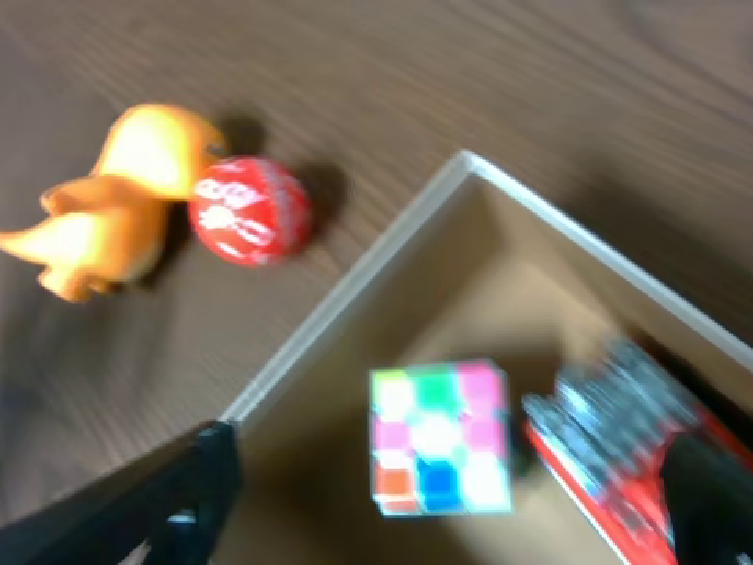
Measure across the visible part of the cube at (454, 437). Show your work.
Actual span ≈ 6.0 cm
Edges: (369, 441), (508, 436)
Span in pixels = sqrt((508 - 369)^2 + (441 - 436)^2) = 139 px
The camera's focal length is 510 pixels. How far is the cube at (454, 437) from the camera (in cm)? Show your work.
Depth = focal length * actual span / span in pixels = 510 * 6.0 / 139 = 22.0 cm
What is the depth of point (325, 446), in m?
0.269
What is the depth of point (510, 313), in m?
0.277
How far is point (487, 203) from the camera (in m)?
0.224
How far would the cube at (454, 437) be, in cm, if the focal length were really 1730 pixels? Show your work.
Depth = focal length * actual span / span in pixels = 1730 * 6.0 / 139 = 74.7 cm
